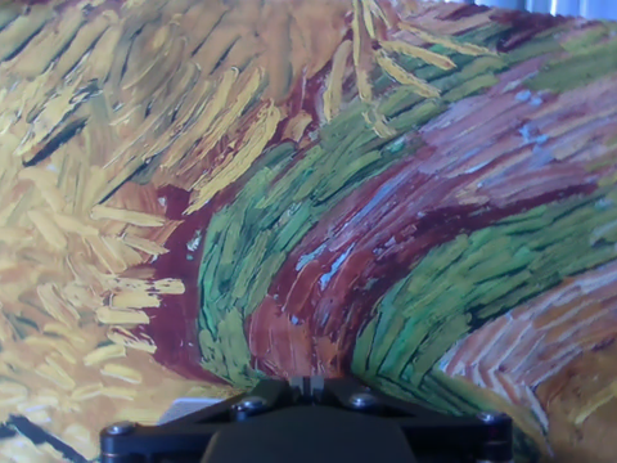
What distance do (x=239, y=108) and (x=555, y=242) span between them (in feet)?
0.854

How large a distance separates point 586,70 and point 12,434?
0.518m

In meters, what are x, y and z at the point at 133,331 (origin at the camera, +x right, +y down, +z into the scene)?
(-0.137, 0.078, 0.457)

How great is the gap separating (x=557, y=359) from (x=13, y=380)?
417 millimetres

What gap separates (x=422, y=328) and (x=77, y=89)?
1.056 feet

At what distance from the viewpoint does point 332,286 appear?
44.8 cm

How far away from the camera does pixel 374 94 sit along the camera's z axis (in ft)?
1.445

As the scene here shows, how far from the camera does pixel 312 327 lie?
1.477ft

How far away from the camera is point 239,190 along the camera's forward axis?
0.448m

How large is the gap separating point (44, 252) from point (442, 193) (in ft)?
1.017

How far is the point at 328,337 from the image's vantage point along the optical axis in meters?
0.450

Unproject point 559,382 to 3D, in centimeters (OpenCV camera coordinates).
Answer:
(19.0, 11.4, 43.8)

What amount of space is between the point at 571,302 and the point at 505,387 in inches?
3.18

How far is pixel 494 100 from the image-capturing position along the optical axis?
0.435 m

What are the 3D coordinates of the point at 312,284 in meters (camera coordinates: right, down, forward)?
(0.004, 0.041, 0.449)

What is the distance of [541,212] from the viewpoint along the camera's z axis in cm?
43.6

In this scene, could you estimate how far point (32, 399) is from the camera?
1.503ft

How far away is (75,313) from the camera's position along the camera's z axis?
457 millimetres
